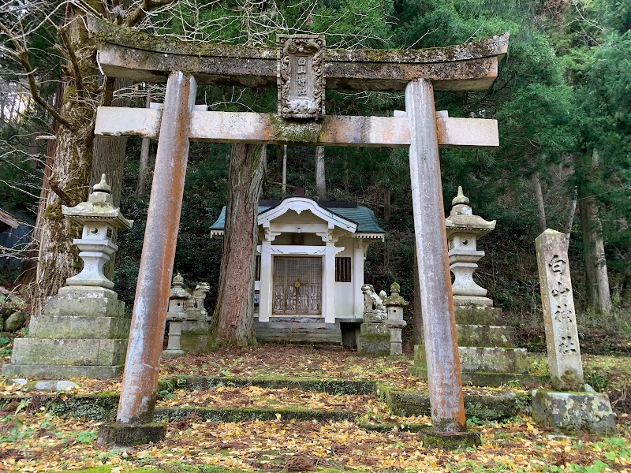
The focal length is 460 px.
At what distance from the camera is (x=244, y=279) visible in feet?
33.9

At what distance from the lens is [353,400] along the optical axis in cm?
546

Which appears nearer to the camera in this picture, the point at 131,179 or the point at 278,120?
the point at 278,120

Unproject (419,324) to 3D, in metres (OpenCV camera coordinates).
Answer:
(2.68, 2.27, 11.89)

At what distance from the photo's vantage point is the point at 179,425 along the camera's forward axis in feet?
14.2

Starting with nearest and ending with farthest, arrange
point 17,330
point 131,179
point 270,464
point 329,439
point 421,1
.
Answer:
1. point 270,464
2. point 329,439
3. point 17,330
4. point 421,1
5. point 131,179

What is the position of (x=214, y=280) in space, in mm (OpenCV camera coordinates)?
(-3657, 1592, 16750)

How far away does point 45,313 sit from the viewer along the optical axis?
5422 mm

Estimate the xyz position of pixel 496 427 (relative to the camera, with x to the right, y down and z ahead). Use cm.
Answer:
(179, 189, 455)

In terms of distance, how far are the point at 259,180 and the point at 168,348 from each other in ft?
13.9

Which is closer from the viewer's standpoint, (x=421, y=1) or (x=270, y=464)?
(x=270, y=464)

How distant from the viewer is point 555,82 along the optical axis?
11.2 meters

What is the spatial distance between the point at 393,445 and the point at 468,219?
3224mm

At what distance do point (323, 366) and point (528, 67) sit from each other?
8.57 metres

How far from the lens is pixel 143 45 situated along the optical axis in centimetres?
442

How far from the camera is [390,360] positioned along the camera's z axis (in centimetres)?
916

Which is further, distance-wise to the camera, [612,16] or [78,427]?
[612,16]

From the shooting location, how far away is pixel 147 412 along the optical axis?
3809 millimetres

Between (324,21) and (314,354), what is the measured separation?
698 cm

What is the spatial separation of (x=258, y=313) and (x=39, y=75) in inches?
325

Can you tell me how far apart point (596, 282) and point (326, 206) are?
29.2 feet

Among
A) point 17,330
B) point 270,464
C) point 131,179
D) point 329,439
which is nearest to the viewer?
point 270,464

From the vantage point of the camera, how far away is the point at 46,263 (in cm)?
658
